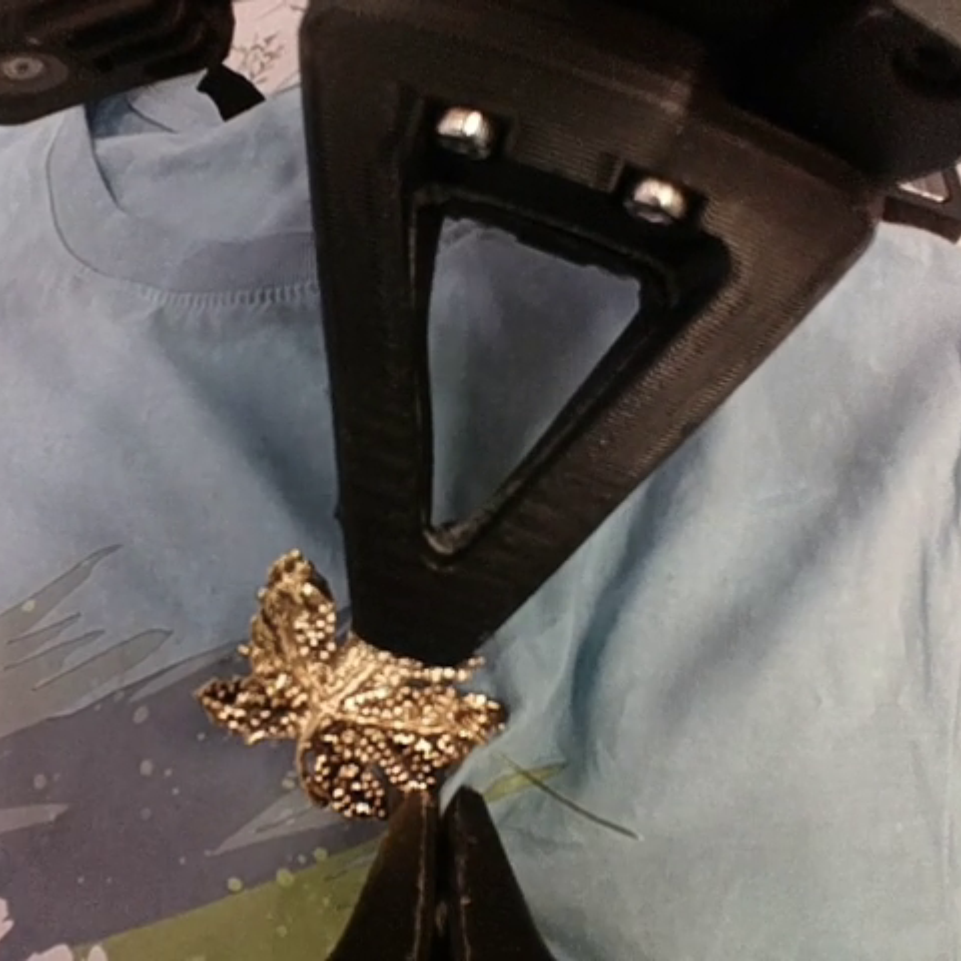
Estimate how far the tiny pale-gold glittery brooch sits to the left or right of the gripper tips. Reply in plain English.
0.009 m to the left, approximately.
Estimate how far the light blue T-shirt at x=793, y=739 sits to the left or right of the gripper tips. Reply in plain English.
0.060 m to the right, approximately.
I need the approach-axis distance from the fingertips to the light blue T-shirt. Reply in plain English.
0.008 m or so.
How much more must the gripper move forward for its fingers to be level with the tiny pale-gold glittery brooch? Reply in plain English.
Around 0.006 m forward.
